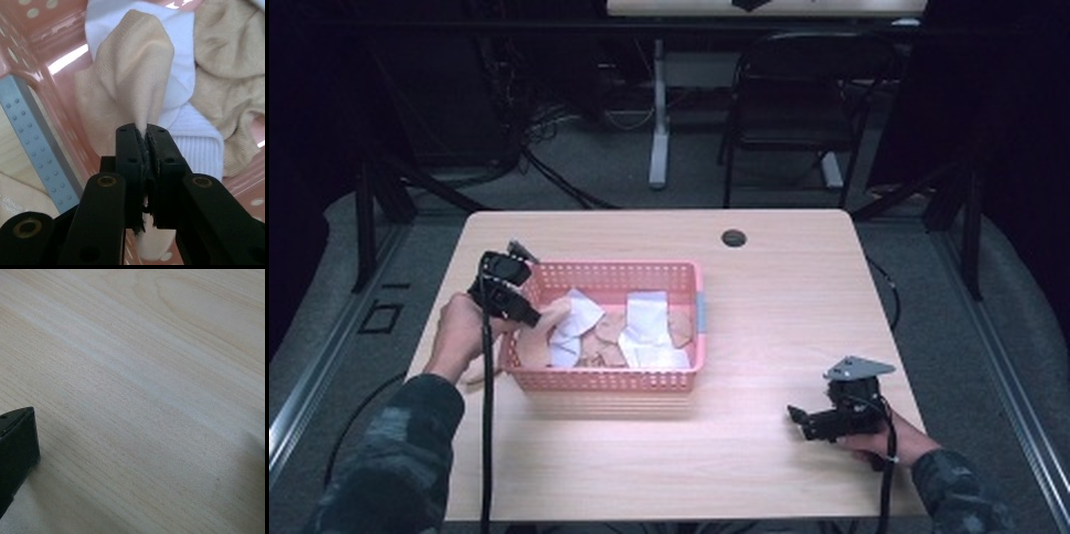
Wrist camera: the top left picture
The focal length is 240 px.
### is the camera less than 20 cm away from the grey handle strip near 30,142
yep

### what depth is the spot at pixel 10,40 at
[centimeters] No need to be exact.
12 cm

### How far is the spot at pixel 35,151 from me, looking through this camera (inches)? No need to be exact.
4 in

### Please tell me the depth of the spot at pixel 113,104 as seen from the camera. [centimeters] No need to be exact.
15 cm

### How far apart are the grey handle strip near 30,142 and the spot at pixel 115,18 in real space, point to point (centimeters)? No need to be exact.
12 cm

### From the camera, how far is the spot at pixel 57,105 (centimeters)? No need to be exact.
16 cm

